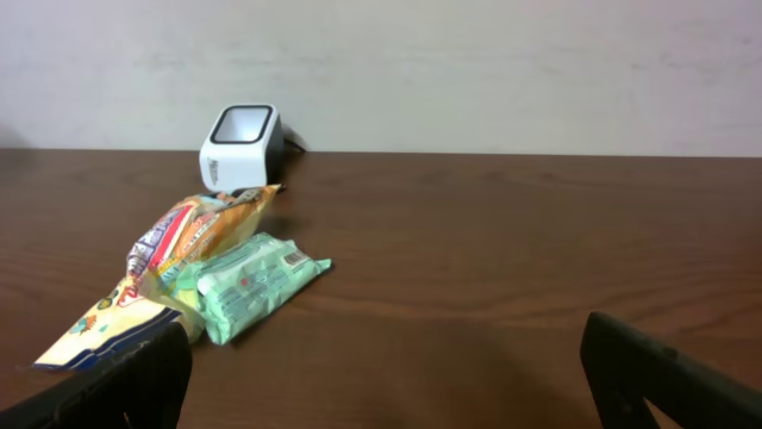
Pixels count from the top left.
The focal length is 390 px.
[request] Along the gripper's forward direction, how far do the fingertips have left to the packet at x=247, y=280?
[reply] Roughly 0.189 m
[request] The packet at x=247, y=280 is to the right of the end effector, true? Yes or no?
[reply] No
